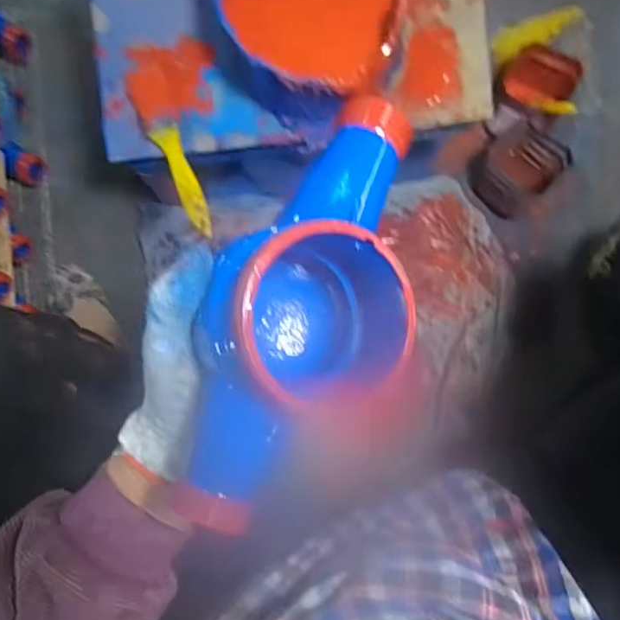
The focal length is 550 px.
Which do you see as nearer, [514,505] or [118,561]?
[118,561]

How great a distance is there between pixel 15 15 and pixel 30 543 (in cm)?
86.2

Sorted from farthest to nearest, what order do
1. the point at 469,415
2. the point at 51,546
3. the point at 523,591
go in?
the point at 469,415, the point at 523,591, the point at 51,546

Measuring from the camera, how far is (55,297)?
782mm

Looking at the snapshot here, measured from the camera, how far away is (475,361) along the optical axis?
687 mm

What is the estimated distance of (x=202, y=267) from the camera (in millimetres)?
250

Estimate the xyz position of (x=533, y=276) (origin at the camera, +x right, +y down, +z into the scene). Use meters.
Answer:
(0.274, -0.038, 0.678)

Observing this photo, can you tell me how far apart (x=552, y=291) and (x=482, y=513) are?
0.382 meters

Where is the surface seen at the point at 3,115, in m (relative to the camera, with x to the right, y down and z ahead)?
(-0.402, -0.250, 0.754)

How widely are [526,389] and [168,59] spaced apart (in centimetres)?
53.2

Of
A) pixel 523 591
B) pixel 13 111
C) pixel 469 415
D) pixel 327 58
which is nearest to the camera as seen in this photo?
pixel 523 591

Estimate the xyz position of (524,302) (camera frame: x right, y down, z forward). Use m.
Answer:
(0.263, -0.006, 0.677)

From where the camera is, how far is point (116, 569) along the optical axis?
0.286 metres

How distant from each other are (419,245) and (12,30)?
63.2 cm

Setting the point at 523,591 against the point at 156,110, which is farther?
the point at 156,110

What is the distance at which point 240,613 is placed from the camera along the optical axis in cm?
35.8

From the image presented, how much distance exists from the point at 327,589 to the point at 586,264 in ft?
1.961

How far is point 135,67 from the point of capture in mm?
555

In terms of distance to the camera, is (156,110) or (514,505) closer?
(514,505)

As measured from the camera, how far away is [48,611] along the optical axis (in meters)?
0.265

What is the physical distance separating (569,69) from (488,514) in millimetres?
577

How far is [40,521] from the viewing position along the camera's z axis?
11.61 inches

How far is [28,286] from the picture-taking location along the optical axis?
2.612 feet
